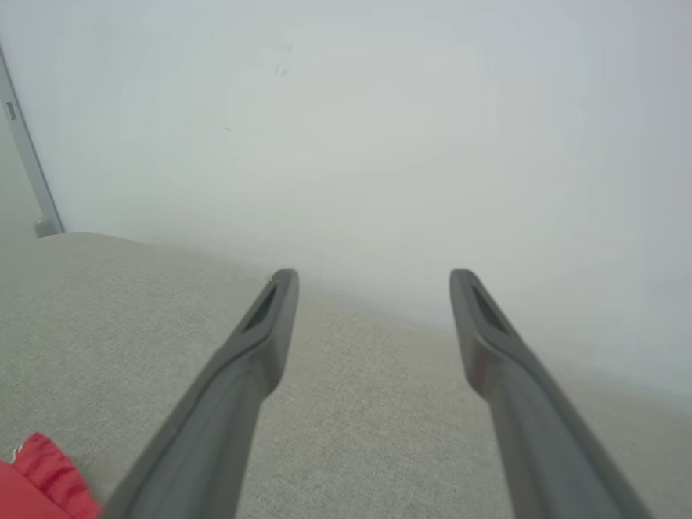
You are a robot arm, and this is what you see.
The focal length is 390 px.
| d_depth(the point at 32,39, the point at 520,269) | 0.26m. |
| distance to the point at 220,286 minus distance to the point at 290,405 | 0.18m. |
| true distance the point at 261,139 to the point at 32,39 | 0.57m. |
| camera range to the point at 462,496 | 0.26m. |
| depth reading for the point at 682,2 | 0.32m. |
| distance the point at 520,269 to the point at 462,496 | 0.32m. |
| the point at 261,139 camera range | 0.60m. |
